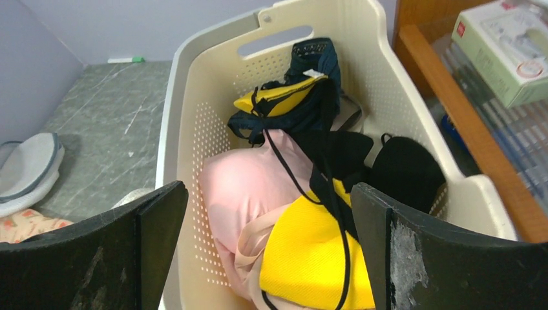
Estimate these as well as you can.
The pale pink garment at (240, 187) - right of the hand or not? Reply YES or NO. NO.
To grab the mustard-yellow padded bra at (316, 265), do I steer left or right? right
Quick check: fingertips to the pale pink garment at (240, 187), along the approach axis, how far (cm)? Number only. 9.1
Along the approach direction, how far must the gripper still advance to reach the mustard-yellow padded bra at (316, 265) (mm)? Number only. 16
